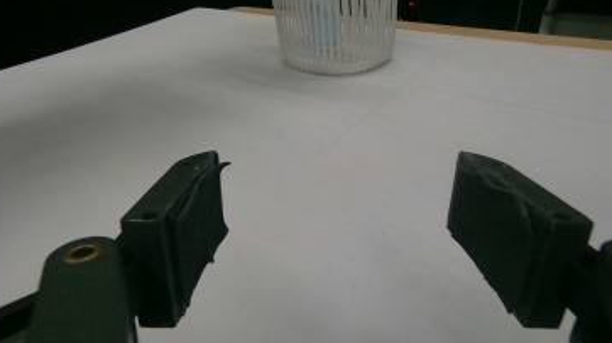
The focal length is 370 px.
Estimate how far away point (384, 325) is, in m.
0.154
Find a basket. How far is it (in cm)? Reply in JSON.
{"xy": [333, 19], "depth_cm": 32.8}
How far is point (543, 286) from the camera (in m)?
0.071
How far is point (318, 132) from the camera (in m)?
0.283
